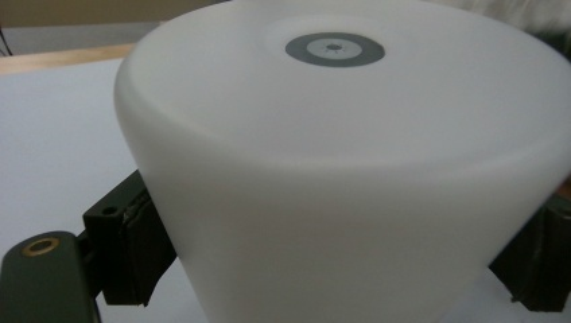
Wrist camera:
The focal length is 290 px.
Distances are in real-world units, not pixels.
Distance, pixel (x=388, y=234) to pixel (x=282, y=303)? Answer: The distance separating pixel (x=388, y=234) and pixel (x=282, y=303) is roughly 31 millimeters.
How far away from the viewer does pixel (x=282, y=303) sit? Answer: The camera's distance to pixel (x=282, y=303) comes out to 66 millimeters.
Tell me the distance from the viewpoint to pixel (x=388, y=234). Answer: The camera's distance to pixel (x=388, y=234) comes out to 49 millimeters.
